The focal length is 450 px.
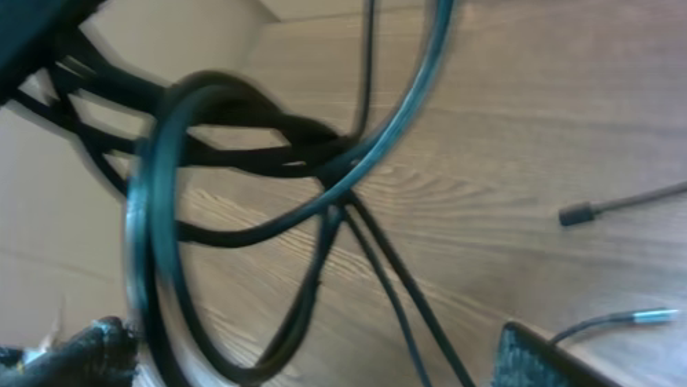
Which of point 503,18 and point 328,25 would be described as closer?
point 503,18

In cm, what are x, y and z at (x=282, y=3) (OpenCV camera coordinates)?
(-11.6, -36.2, 83.4)

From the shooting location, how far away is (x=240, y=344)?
63.6 cm

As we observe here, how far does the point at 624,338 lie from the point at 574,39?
0.316m

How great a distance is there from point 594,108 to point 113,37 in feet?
2.396

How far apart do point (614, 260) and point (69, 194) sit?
2.629 feet

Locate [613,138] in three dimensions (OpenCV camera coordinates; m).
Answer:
(0.260, -0.054, 0.442)

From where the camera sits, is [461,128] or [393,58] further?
[393,58]

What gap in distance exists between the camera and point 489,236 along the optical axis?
479 millimetres

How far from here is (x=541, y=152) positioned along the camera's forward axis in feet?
1.572

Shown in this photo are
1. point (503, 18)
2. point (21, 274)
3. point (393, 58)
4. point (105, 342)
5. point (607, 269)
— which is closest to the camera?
point (105, 342)

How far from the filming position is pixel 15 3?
0.070 meters

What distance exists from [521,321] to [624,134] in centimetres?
20.4

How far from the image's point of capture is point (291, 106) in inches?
30.44

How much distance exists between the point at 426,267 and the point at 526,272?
0.353ft

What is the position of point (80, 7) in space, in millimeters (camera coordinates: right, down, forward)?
(-48, -34, 77)

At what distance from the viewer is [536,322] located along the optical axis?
1.387 feet

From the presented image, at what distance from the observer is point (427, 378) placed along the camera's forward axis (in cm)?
46.4

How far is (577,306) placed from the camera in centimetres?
40.8

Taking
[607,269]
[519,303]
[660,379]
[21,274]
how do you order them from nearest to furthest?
[660,379] → [607,269] → [519,303] → [21,274]

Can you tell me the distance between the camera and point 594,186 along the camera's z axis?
1.429 feet

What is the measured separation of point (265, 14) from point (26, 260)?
643 mm

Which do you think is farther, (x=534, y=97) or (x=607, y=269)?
(x=534, y=97)
